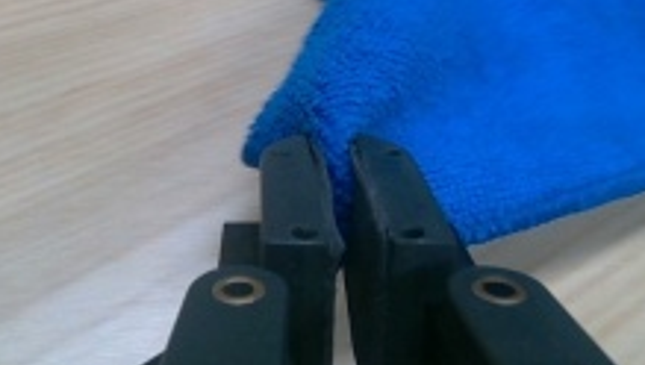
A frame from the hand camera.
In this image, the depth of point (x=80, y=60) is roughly 161 mm.
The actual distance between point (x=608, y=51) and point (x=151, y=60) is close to 132 mm.
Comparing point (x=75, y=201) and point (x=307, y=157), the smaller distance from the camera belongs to point (x=307, y=157).
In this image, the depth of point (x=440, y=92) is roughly 163 mm.
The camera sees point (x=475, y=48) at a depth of 177 mm.
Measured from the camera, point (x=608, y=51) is 194 mm away.
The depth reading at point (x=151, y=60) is 165 mm.
